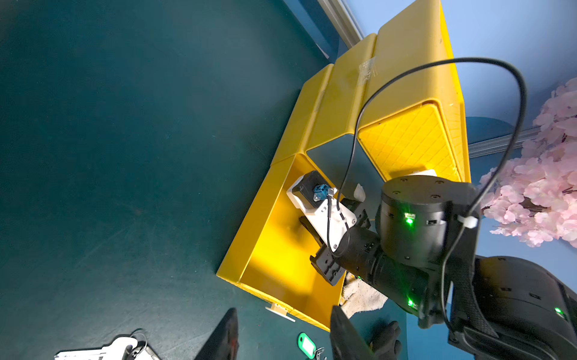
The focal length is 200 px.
Report the depth value at pixel (358, 325).
Options: 151.8 cm | 43.4 cm | 81.2 cm
=> 43.4 cm
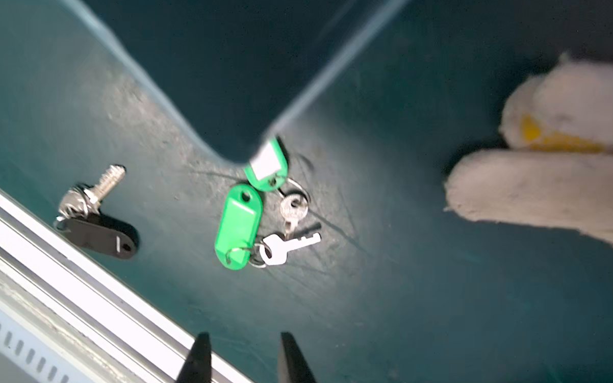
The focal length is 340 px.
Report the depth value at pixel (330, 352).
Options: 12.1 cm | 21.5 cm
=> 21.5 cm
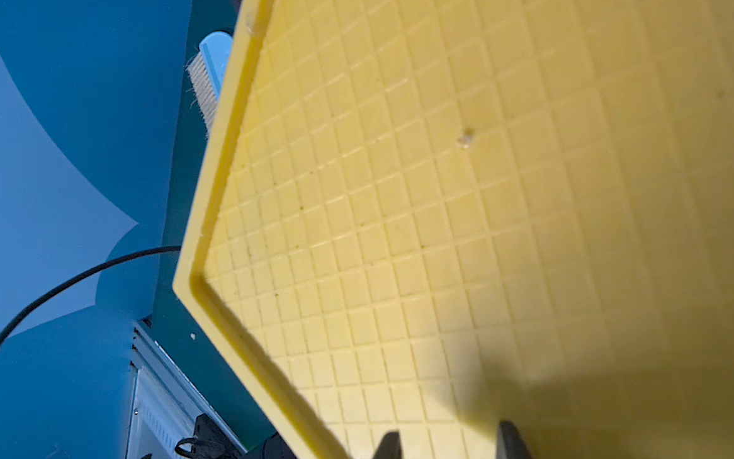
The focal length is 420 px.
Report the depth value at pixel (664, 5).
Options: 11.5 cm | 6.7 cm
=> 6.7 cm
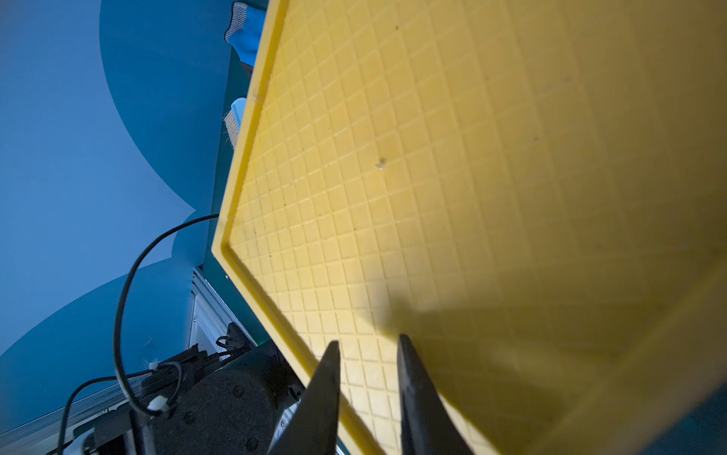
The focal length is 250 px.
Report the depth value at pixel (347, 230).
Options: 3.3 cm | 7.4 cm | 11.1 cm | 4.9 cm
=> 11.1 cm
